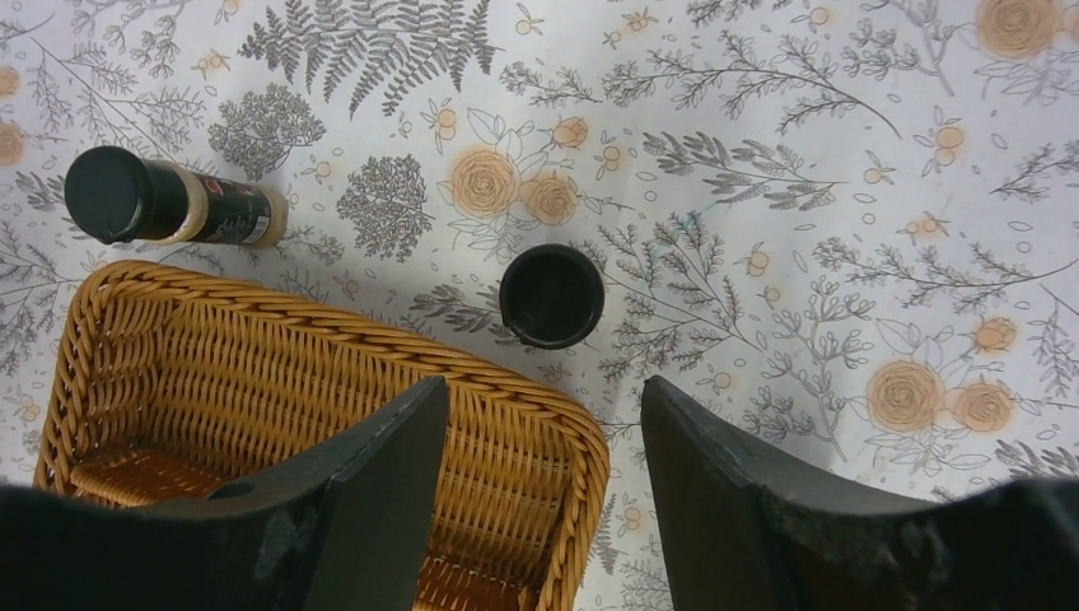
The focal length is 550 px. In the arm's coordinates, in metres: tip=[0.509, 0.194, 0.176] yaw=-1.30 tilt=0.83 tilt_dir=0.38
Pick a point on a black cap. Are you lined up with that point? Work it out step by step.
Black cap: pixel (552, 280)
Spot straight below the gripper: (564, 350)
Error right in the image ≈ -0.004 m
Error up in the image ≈ 0.027 m
Image right, in the arm's axes = (cos(yaw), sin(yaw)) = (cos(-1.30), sin(-1.30)) = (0.267, -0.964)
Image up, in the arm's axes = (-sin(yaw), cos(yaw)) = (0.964, 0.267)
Move = error right × image right + error up × image up = -0.004 × (0.267, -0.964) + 0.027 × (0.964, 0.267) = (0.025, 0.011) m
Target = tip + move = (0.509, 0.194) + (0.025, 0.011) = (0.534, 0.205) m
Distance to move = √(0.025² + 0.011²) = 0.027 m
Lined up (within 0.02 m)? 0.027 ≥ 0.02, so no
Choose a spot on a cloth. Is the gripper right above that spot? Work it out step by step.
Cloth: pixel (799, 159)
Spot straight below the gripper: (564, 350)
Error right in the image ≈ 0.119 m
Error up in the image ≈ 0.093 m
Image right, in the arm's axes = (cos(yaw), sin(yaw)) = (cos(-1.30), sin(-1.30)) = (0.267, -0.964)
Image up, in the arm's axes = (-sin(yaw), cos(yaw)) = (0.964, 0.267)
Move = error right × image right + error up × image up = 0.119 × (0.267, -0.964) + 0.093 × (0.964, 0.267) = (0.121, -0.090) m
Target = tip + move = (0.509, 0.194) + (0.121, -0.090) = (0.630, 0.104) m
Distance to move = √(0.121² + (-0.090)²) = 0.151 m
Lined up (within 0.02 m)? 0.151 ≥ 0.02, so no
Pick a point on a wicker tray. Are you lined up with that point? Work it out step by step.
Wicker tray: pixel (219, 372)
Spot straight below the gripper: (564, 350)
Error right in the image ≈ -0.222 m
Error up in the image ≈ -0.027 m
Image right, in the arm's axes = (cos(yaw), sin(yaw)) = (cos(-1.30), sin(-1.30)) = (0.267, -0.964)
Image up, in the arm's axes = (-sin(yaw), cos(yaw)) = (0.964, 0.267)
Move = error right × image right + error up × image up = -0.222 × (0.267, -0.964) + (-0.027) × (0.964, 0.267) = (-0.085, 0.207) m
Target = tip + move = (0.509, 0.194) + (-0.085, 0.207) = (0.424, 0.401) m
Distance to move = √((-0.085)² + 0.207²) = 0.224 m
Lined up (within 0.02 m)? 0.224 ≥ 0.02, so no
